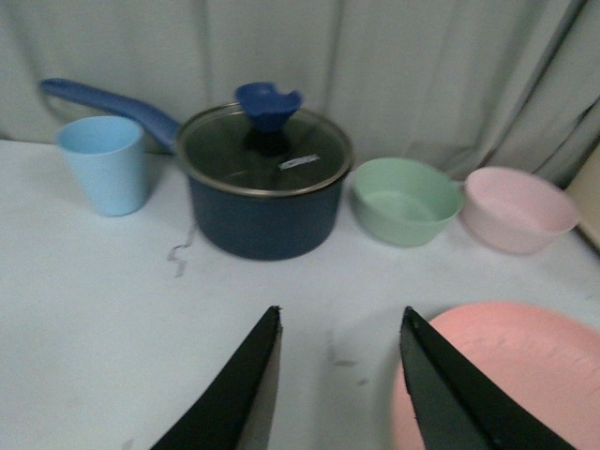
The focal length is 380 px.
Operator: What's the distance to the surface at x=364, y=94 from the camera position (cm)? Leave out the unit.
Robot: 39.3
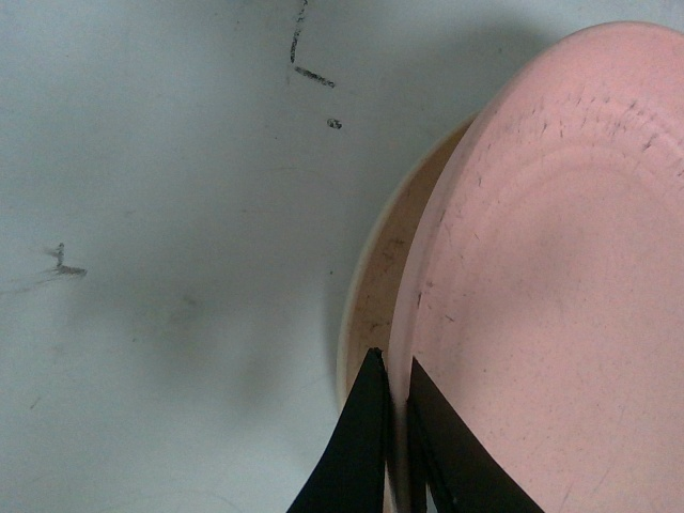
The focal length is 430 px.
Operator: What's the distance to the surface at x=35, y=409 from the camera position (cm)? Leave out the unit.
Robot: 11.8
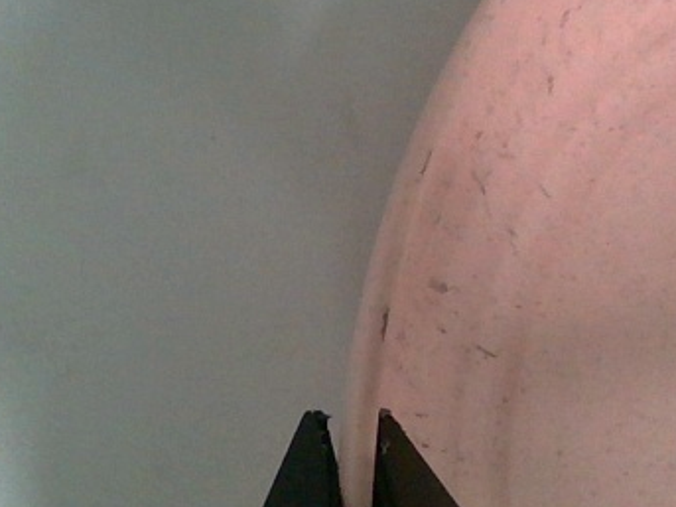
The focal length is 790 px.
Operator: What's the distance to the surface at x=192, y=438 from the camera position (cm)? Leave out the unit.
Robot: 11.4
